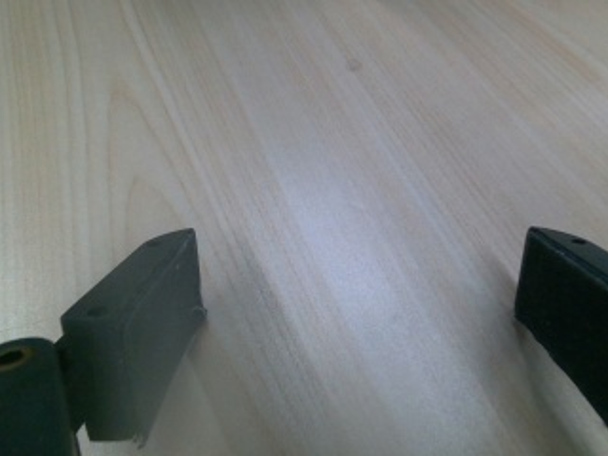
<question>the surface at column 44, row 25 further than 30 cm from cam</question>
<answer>No</answer>
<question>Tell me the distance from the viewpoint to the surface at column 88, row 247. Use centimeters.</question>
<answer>That's 11.4 cm.</answer>
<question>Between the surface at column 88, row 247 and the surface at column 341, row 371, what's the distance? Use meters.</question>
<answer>~0.075 m</answer>
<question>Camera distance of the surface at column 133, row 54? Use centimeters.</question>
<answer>The camera is 15.1 cm from the surface at column 133, row 54.</answer>
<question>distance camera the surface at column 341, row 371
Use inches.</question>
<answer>The camera is 3.7 in from the surface at column 341, row 371.</answer>
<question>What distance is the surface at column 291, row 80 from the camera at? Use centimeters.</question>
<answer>Close to 14.1 cm.</answer>
